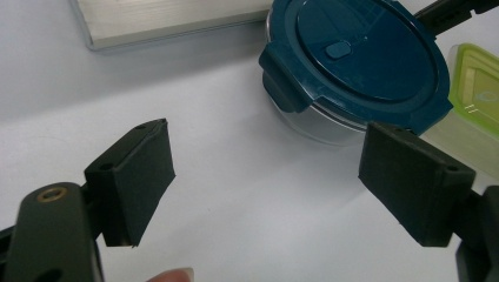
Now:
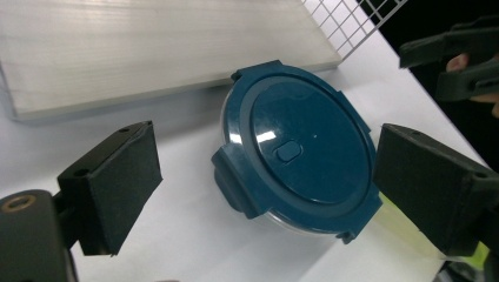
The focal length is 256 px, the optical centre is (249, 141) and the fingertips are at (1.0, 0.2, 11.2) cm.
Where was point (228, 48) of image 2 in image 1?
out of view
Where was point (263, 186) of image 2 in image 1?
[311, 77]
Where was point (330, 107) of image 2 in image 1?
[381, 13]
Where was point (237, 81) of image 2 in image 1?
out of view
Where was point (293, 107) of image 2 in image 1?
[340, 12]
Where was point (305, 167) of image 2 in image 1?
[357, 65]
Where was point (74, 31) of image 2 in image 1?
out of view
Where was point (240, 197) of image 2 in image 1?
[290, 94]
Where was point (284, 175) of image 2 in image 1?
[334, 70]
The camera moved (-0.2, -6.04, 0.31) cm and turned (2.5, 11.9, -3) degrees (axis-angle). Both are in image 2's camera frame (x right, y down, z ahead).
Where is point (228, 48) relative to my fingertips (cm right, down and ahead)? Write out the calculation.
In image 1: out of view, so can't triangulate
Depth ≈ 29.0 cm
Right of the camera = (x − centre x) × depth ÷ focal length = (228 − 249) × 29.0 ÷ 256 = -2.4 cm
Down from the camera = (y − centre y) × depth ÷ focal length = (48 − 141) × 29.0 ÷ 256 = -10.5 cm
Offset = (right, down, depth) − fingertips = (-2.4, -10.5, 29.0) − (1.0, 0.2, 11.2) = (-3.4, -10.7, 17.8) cm
Between the fingers? no
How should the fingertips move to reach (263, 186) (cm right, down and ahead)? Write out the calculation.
In image 1: (311, 77)
Lens distortion: small
Corrected for the turn = (311, 77) rotated by (-2.5, -11.9, 3) degrees = (259, 92)
Parallax in y = 92 − 186 = -94 px
Pixels from centre = 92 − 141 = -49 px
Depth = (focal length × move down − pixels from centre × move ahead) ÷ parallax = (256 × (-6.04) − (-49) × 0.31) ÷ (-94) = (-1546.24 − (-15.19)) ÷ (-94) = -1531.05 ÷ (-94) = 16.3 cm
Right of the camera = (x − centre x) × depth ÷ focal length = (263 − 249) × 16.3 ÷ 256 = 0.9 cm
Down from the camera = (y − centre y) × depth ÷ focal length = (186 − 141) × 16.3 ÷ 256 = 2.9 cm
Offset = (right, down, depth) − fingertips = (0.9, 2.9, 16.3) − (1.0, 0.2, 11.2) = (-0.1, 2.7, 5.1) cm
Between the fingers? no
